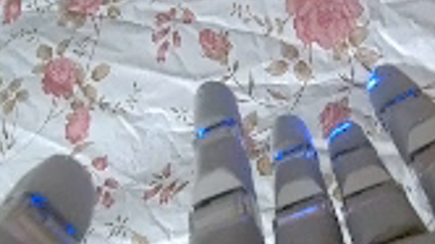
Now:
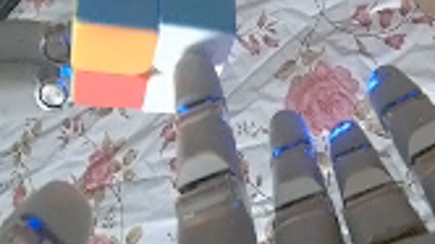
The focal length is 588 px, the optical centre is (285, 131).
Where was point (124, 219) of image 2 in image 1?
[95, 52]
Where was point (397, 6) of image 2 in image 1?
out of view
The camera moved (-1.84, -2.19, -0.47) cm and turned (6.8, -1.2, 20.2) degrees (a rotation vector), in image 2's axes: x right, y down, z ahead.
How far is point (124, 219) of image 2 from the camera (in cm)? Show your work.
In image 1: (95, 52)
Lens distortion: small, but non-square pixels can throw off triangulation
Depth by eye ≈ 71.1 cm
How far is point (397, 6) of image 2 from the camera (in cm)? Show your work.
In image 1: out of view, so can't triangulate
Depth by eye ≈ 66.1 cm
